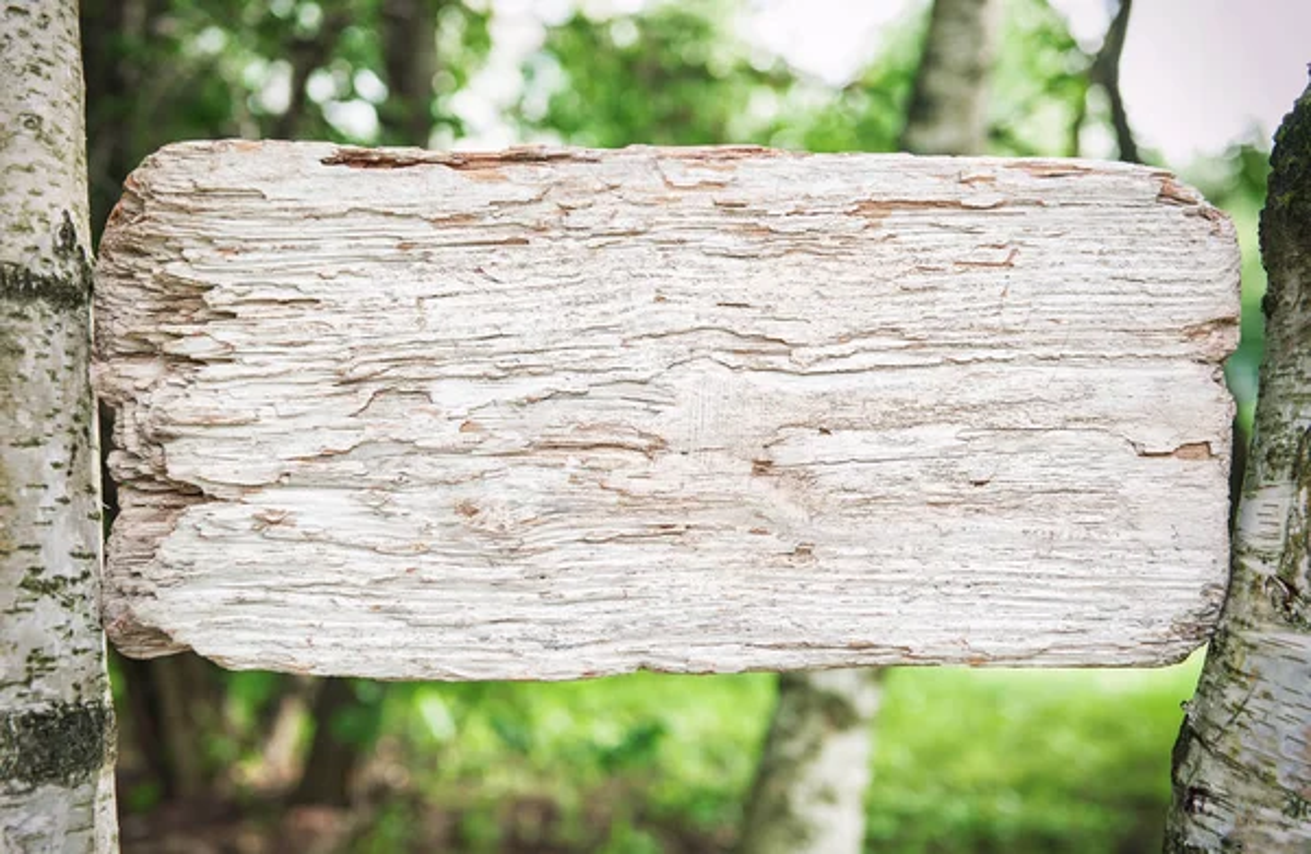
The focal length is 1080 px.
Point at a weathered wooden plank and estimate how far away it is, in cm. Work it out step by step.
Pixel: (665, 413)
Opposite edges: (105, 396), (1224, 413)
Size in pixels = sqrt((1224 - 105)**2 + (413 - 396)**2) = 1119 px
Actual size ~ 59.0 cm
Distance from the camera = focal length * actual size / size in pixels = 1080 * 59.0 / 1119 = 56.9 cm
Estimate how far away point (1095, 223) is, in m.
0.578
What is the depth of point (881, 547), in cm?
57.5
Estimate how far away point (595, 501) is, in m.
0.569
